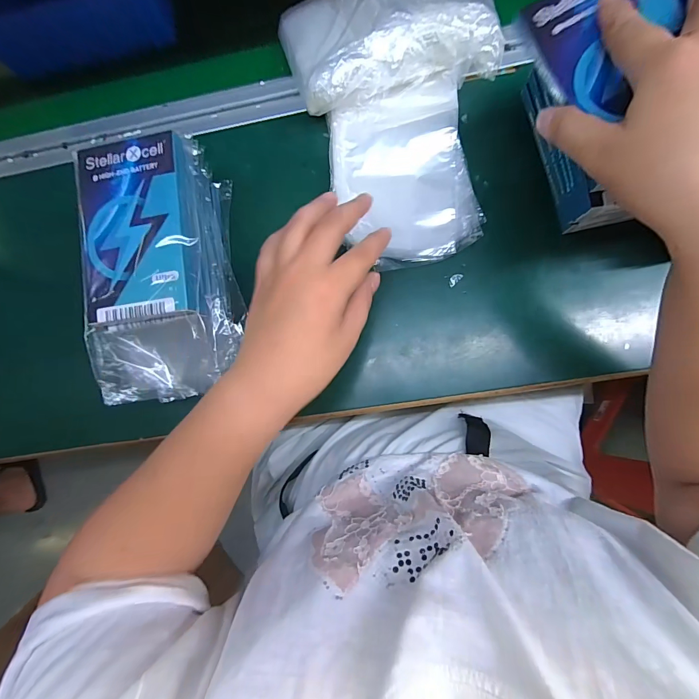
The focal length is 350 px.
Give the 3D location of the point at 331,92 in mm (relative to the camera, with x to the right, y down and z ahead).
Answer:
(-16, -225, 308)

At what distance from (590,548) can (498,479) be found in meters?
0.097

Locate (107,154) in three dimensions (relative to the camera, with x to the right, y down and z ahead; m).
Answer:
(-0.177, -0.143, 0.258)

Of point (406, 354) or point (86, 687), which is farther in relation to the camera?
point (406, 354)

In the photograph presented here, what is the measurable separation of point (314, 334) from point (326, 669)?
6.56 inches

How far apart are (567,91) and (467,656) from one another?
0.314 metres

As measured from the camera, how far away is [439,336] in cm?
31.3

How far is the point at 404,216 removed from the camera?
32.0 centimetres

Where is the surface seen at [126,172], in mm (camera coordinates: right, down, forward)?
(-163, -130, 258)

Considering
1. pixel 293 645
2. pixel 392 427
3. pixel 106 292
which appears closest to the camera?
pixel 293 645

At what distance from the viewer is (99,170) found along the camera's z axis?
10.15 inches

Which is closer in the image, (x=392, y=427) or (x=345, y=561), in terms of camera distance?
(x=345, y=561)

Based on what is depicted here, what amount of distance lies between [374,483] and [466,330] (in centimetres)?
15.5

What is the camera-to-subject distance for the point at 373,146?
1.052 ft

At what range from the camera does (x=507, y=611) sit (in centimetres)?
16.3

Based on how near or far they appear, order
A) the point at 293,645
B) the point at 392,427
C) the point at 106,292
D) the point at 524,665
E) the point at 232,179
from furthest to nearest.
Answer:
1. the point at 392,427
2. the point at 232,179
3. the point at 106,292
4. the point at 293,645
5. the point at 524,665

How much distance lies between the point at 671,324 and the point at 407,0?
323mm

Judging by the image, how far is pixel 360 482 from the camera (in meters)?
0.305

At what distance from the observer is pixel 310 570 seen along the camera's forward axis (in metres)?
0.213

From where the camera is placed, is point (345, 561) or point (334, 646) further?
point (345, 561)

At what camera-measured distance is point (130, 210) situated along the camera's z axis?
0.832 ft

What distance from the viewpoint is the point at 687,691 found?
12.8 cm

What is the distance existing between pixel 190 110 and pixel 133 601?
43.3 centimetres
